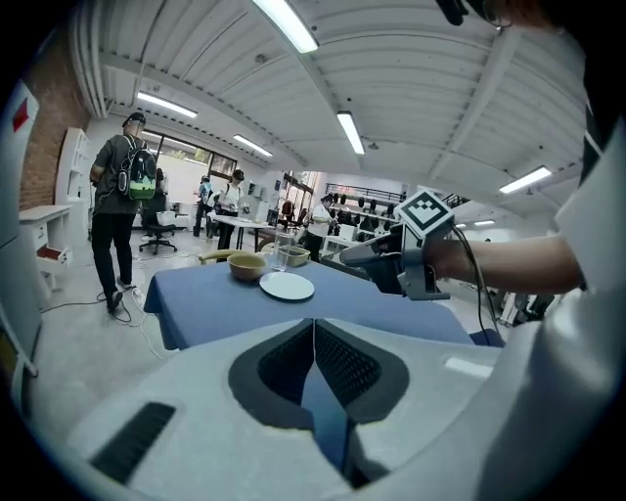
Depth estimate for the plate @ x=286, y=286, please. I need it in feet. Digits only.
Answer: 1.3
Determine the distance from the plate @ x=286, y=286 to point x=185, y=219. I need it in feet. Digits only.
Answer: 15.9
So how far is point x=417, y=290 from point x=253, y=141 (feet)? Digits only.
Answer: 16.1
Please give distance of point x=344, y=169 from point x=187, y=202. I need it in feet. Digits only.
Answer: 15.9
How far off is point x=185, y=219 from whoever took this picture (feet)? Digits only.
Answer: 11.3
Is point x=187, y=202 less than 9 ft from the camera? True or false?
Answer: false
